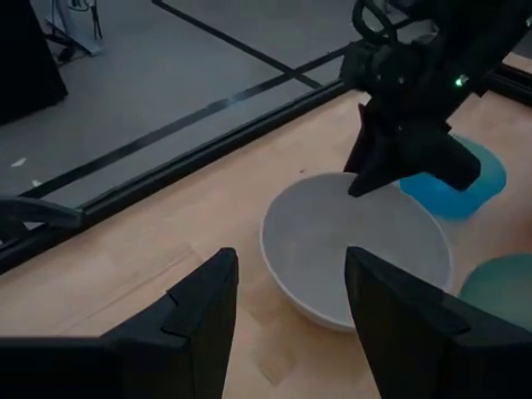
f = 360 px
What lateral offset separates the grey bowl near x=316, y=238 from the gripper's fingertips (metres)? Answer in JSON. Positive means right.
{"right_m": 0.048}
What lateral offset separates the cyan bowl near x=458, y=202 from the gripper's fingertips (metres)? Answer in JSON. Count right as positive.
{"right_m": 0.224}
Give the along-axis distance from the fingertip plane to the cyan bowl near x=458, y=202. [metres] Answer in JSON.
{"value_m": 0.305}
